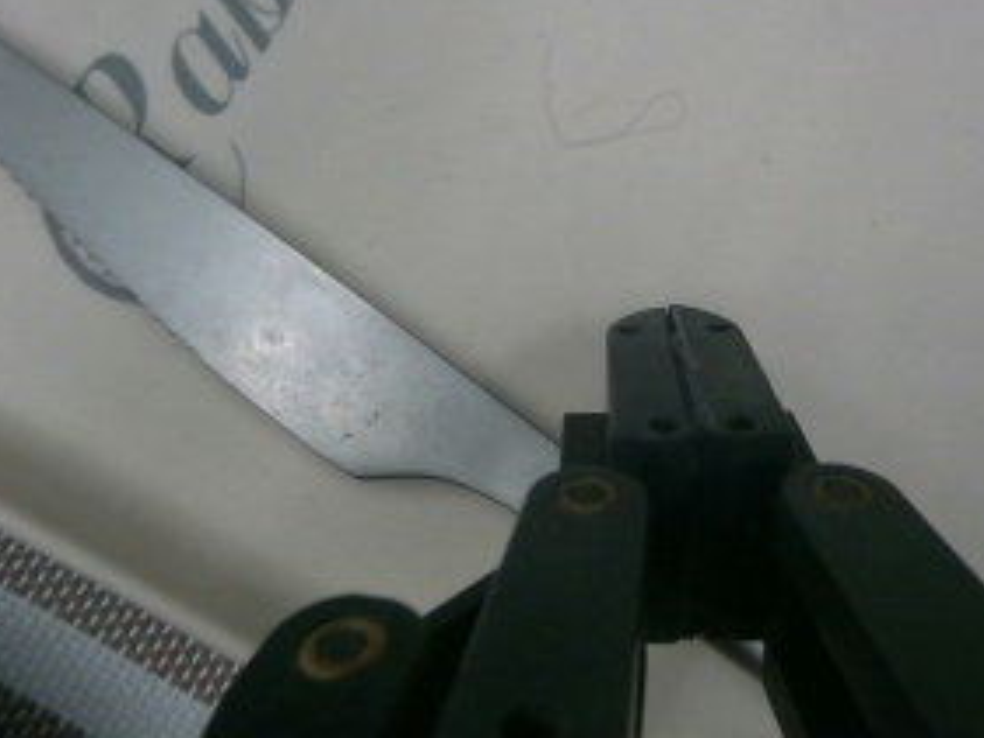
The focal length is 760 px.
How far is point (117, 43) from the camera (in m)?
0.113
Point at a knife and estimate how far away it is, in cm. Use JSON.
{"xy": [323, 362], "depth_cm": 11.0}
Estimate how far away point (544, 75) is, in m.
0.117
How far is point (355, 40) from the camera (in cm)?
11.6
